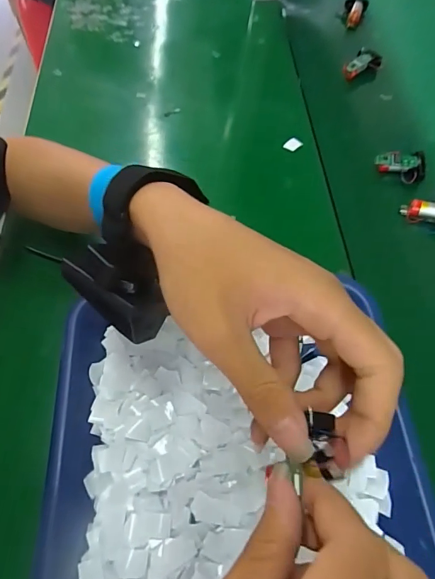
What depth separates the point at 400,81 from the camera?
703 millimetres

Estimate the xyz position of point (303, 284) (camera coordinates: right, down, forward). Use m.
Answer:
(0.035, -0.002, 0.169)

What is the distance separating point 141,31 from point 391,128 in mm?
489

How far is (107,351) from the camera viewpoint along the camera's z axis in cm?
32.9

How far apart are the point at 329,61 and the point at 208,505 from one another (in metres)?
0.701

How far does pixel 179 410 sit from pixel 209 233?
0.524 ft

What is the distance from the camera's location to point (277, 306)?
169 millimetres

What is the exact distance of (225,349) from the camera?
0.574 feet

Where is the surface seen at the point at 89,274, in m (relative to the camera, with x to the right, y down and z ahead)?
(-0.075, -0.009, 0.233)

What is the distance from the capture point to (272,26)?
2.064 ft

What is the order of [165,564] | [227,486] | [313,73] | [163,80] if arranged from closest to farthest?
1. [165,564]
2. [227,486]
3. [163,80]
4. [313,73]

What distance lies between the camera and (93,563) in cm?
25.7

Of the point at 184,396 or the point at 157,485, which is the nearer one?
the point at 157,485

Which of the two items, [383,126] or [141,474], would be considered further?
[383,126]

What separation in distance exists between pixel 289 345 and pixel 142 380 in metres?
0.142

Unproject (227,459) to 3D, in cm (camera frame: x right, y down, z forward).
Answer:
(0.7, 12.2, 29.3)

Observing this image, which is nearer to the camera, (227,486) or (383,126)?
(227,486)

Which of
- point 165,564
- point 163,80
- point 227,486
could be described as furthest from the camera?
point 163,80

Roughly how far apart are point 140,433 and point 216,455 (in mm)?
57

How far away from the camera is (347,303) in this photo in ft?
0.549

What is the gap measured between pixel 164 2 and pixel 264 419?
2.271 feet

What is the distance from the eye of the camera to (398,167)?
1.467 ft

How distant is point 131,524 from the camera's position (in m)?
0.272
